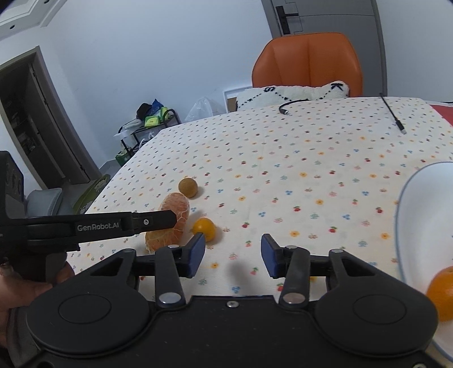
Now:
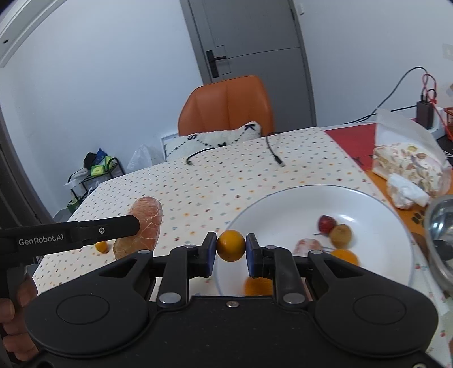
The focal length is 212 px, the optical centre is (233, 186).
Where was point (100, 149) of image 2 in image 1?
[155, 100]
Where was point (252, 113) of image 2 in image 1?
[339, 72]
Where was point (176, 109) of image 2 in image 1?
[242, 63]
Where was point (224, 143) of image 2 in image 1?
[306, 100]
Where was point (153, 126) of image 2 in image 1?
[216, 78]
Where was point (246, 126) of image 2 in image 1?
[333, 85]
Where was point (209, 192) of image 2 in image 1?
[325, 149]
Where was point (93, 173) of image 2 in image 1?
[146, 124]
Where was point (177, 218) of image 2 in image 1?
[288, 178]
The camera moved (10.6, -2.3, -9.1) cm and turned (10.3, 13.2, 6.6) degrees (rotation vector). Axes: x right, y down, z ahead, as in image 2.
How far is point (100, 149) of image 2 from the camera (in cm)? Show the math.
Match in image 1: (155, 100)
Lens distortion: too large to triangulate
Estimated depth: about 173.0 cm
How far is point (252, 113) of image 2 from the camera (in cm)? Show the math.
Match in image 1: (339, 72)
Lens distortion: too large to triangulate
Estimated depth: about 86.1 cm
